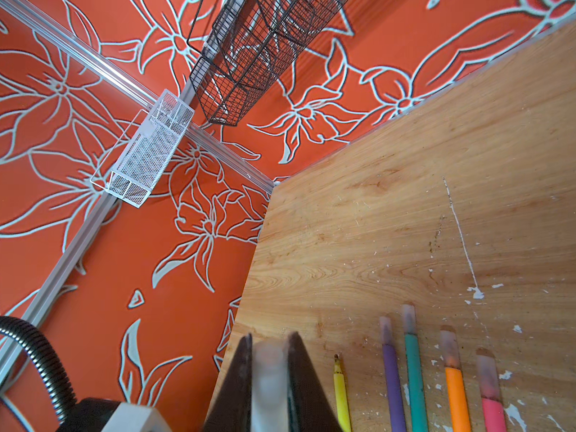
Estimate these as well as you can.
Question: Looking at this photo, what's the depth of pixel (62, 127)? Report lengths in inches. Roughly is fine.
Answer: 22 inches.

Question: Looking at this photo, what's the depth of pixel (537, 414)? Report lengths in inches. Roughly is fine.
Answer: 9 inches.

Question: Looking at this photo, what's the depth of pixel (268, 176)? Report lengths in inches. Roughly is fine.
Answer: 35 inches.

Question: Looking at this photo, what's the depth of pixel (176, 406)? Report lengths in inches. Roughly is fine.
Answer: 23 inches.

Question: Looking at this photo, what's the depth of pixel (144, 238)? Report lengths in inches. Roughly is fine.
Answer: 24 inches.

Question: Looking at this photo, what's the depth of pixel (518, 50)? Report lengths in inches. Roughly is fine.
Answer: 16 inches.

